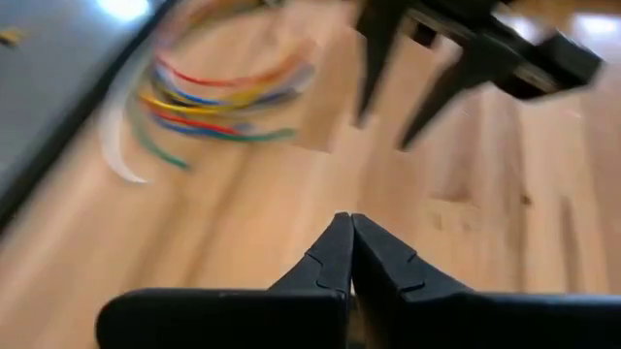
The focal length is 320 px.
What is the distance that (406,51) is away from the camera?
0.365m

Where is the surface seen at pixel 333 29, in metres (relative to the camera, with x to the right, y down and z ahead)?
(0.026, -0.189, 0.399)

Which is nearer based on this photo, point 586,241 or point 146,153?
point 586,241

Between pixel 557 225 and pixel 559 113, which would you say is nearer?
pixel 557 225

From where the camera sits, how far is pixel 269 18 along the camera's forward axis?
0.425m

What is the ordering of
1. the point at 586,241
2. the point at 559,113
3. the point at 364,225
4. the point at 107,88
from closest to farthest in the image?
the point at 364,225 → the point at 586,241 → the point at 559,113 → the point at 107,88

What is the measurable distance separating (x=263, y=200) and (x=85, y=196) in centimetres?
18.0

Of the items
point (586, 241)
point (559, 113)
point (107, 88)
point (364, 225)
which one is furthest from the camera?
point (107, 88)

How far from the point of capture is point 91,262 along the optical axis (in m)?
0.267

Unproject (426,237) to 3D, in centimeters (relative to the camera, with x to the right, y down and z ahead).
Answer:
(9.0, 4.8, 24.9)

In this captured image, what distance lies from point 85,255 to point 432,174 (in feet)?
1.027

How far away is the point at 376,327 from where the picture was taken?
0.229ft

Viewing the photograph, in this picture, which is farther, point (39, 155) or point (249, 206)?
point (39, 155)

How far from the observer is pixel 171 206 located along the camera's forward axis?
28.9 cm

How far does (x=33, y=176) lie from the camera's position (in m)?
0.310

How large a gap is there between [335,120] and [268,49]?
0.146 m

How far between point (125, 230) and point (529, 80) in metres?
0.343

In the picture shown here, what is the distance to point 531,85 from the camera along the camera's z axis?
0.707 feet

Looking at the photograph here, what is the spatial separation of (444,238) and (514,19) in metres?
0.301

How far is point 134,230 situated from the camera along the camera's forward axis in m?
0.280

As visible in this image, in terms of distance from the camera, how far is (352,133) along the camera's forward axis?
31.2cm

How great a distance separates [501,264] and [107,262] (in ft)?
1.045

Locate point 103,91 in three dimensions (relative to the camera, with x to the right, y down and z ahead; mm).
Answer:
(-251, -103, 372)
